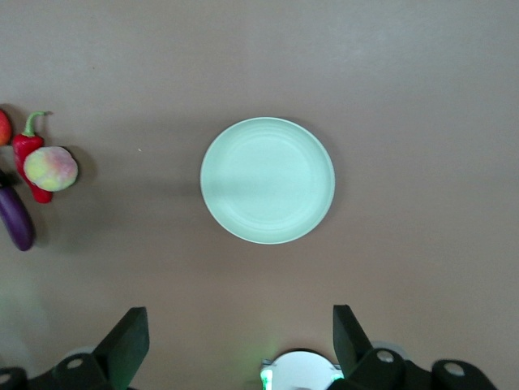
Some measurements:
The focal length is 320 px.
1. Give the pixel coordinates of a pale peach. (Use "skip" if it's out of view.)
column 51, row 167
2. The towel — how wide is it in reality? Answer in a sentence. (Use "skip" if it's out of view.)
skip
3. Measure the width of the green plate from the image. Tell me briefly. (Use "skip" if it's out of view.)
Looks like 0.230m.
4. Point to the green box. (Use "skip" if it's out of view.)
skip
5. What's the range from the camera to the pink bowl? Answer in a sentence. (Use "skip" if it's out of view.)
skip
